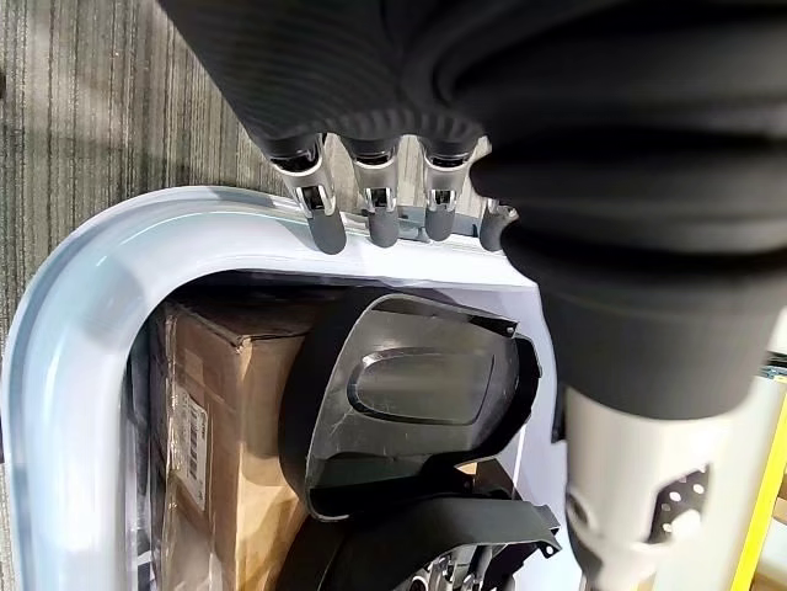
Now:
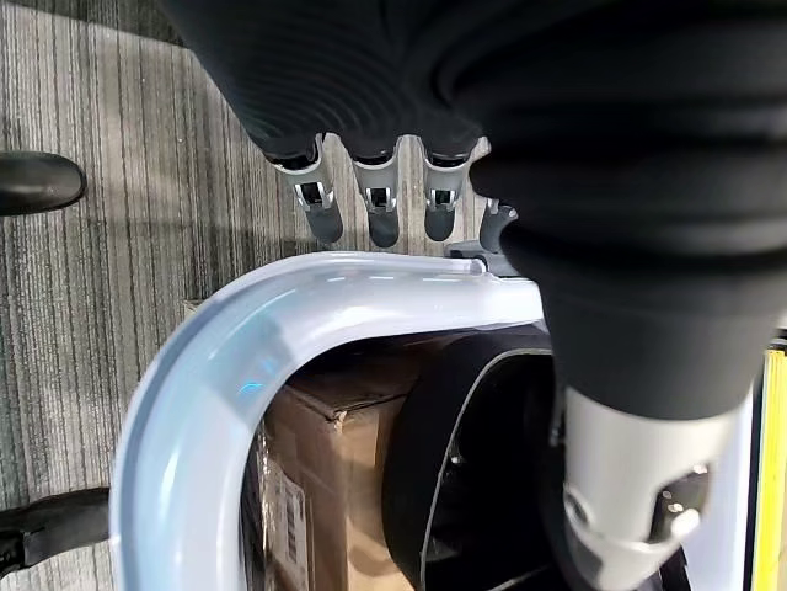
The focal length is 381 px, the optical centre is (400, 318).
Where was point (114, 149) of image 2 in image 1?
[41, 52]
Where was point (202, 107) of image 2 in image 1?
[145, 22]
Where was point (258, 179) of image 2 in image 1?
[201, 110]
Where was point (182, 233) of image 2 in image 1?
[110, 156]
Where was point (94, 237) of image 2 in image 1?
[10, 145]
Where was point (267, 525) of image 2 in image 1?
[172, 447]
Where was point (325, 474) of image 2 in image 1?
[227, 396]
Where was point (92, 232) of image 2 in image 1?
[8, 140]
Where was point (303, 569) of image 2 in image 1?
[201, 483]
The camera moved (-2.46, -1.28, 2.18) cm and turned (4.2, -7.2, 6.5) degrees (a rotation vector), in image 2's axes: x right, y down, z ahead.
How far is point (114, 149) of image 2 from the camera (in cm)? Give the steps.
Match in image 1: (41, 52)
Lens distortion: small
With the camera's turn undone = (41, 52) rotated by (-4.2, 7.2, -6.5) degrees = (112, 149)
Disparity in x = 112 − 114 = -2 px, too small to triangulate
Estimated depth ≈ 42.7 cm
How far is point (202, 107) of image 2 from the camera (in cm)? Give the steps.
Match in image 1: (145, 22)
Lens distortion: small
With the camera's turn undone = (145, 22) rotated by (-4.2, 7.2, -6.5) degrees = (193, 108)
Disparity in x = 193 − 202 = -9 px, too small to triangulate
Estimated depth ≈ 46.7 cm
